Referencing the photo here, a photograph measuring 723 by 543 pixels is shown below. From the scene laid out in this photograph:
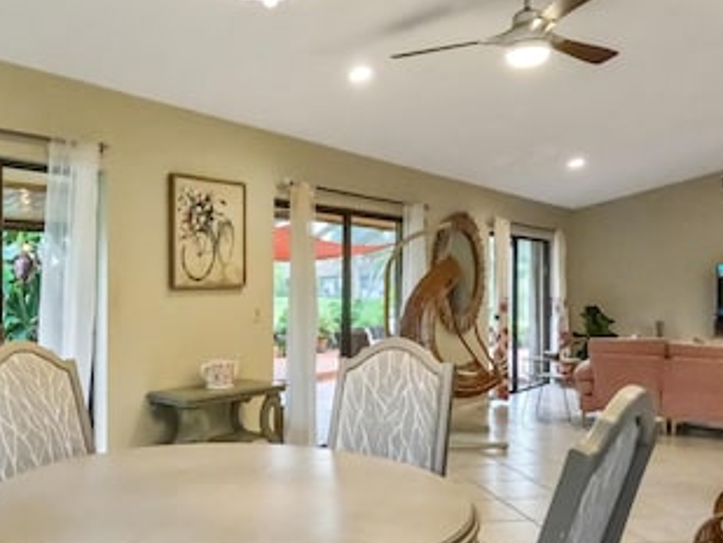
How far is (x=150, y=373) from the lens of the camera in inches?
159

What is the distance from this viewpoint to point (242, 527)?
62.3 inches

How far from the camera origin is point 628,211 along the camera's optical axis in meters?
11.1

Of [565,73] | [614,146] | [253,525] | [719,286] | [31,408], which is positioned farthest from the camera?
[719,286]

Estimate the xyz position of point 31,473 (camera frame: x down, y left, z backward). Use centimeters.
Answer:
(57, 94, -194)

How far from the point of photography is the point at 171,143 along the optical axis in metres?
4.26

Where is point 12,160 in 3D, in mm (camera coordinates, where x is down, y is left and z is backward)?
(-540, 1692, -3386)

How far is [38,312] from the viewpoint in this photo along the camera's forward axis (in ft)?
11.4

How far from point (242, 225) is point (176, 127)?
804mm

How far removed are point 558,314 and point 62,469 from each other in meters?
9.05

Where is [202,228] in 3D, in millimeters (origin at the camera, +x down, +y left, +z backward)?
(-260, 987, -4439)

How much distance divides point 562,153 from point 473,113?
7.03 ft

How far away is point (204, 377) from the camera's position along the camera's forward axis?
4.34 meters

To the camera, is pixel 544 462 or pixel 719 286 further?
pixel 719 286

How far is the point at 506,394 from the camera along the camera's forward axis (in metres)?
8.77

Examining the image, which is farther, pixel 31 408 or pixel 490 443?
pixel 490 443

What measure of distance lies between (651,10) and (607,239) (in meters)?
7.10

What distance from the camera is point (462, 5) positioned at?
3.76m

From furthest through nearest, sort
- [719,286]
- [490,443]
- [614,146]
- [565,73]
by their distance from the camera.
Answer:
1. [719,286]
2. [614,146]
3. [490,443]
4. [565,73]

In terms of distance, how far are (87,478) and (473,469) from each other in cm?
390

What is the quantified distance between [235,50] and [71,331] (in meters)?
1.63

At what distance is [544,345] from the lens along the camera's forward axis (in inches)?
426

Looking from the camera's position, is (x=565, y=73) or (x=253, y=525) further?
(x=565, y=73)
